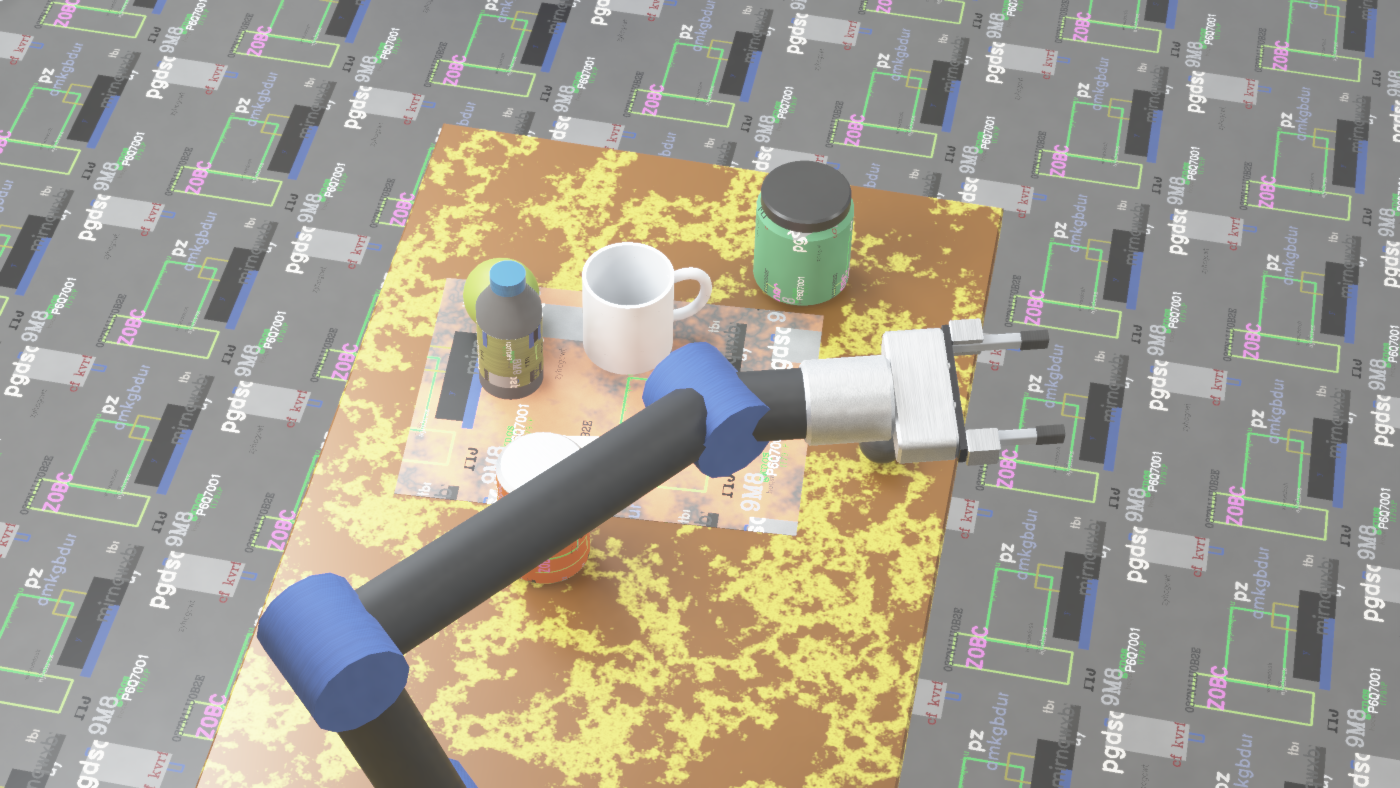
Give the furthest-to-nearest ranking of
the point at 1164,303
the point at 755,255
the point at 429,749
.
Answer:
the point at 1164,303
the point at 755,255
the point at 429,749

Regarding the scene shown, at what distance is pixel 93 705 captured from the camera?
3414 millimetres

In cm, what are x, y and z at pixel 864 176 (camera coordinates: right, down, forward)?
(22.0, -29.1, 402.2)

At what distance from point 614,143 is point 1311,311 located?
0.951m

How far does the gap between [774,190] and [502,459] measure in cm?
38.4

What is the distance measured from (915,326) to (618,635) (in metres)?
0.428

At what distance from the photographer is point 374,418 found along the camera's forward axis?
8.362ft

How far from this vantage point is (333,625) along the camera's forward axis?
6.241 ft

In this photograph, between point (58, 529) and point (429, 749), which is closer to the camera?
point (429, 749)

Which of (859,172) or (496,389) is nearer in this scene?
(496,389)

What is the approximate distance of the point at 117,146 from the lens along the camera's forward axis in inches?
158.64

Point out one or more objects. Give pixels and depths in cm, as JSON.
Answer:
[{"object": "mug", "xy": [633, 306], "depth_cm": 252.8}, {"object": "jar", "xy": [803, 233], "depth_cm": 258.1}]

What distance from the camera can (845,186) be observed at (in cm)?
259.9

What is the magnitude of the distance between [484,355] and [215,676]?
1.045 meters

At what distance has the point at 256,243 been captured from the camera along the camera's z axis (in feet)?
12.838

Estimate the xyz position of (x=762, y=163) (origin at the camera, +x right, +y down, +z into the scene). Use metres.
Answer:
(0.084, -0.310, 4.035)

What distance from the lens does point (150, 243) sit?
390.9 cm

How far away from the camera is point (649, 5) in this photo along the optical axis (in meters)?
4.246
